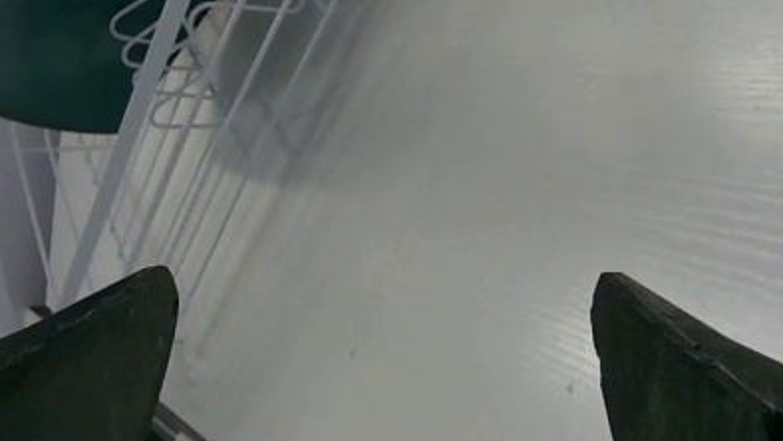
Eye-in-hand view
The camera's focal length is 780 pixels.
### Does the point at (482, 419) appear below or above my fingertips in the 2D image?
below

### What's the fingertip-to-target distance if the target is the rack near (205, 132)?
around 444 millimetres

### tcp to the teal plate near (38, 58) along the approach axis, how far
around 255 millimetres

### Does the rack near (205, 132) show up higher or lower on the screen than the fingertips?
higher

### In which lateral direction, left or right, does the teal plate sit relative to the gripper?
left

